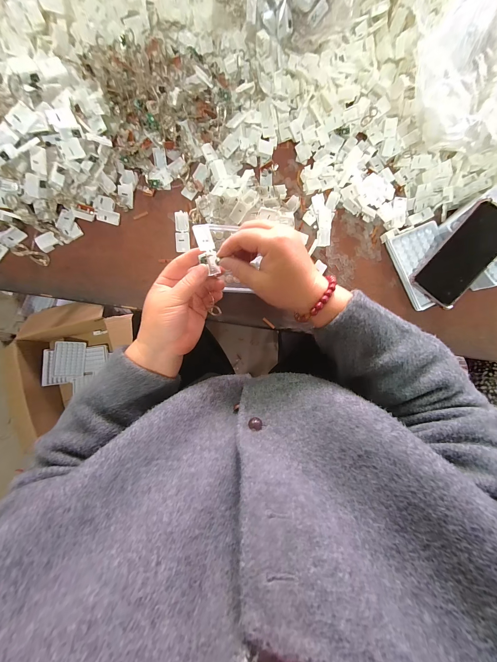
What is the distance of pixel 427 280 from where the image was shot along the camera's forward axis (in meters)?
0.404

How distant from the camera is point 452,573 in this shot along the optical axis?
14.5cm

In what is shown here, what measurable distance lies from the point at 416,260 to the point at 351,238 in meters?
0.115

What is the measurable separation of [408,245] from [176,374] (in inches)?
16.77

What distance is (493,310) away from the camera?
0.458 m

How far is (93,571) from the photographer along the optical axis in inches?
6.13

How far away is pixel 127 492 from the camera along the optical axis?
7.87 inches

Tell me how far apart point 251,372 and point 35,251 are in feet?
2.908

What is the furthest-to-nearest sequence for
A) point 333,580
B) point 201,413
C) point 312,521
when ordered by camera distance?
1. point 201,413
2. point 312,521
3. point 333,580

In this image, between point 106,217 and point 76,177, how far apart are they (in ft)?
0.177

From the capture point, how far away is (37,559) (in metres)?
0.157

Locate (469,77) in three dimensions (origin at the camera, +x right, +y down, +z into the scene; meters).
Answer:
(0.333, -0.381, 0.372)

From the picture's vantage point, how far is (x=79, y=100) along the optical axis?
314 mm

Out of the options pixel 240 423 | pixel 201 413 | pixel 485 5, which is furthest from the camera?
pixel 485 5

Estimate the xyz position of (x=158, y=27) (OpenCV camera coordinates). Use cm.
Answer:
(-12.9, -43.7, 35.7)

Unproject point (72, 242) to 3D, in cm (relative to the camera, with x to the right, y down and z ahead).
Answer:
(-24.2, -12.2, 34.1)

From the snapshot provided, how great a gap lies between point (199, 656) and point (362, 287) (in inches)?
16.95

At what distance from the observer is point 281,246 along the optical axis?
233 millimetres

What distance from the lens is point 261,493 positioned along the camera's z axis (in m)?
0.164

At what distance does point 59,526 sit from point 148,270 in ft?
0.958

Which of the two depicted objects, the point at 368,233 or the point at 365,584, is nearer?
the point at 365,584

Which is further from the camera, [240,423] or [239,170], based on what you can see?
[239,170]

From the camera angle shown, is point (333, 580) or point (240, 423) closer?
point (333, 580)
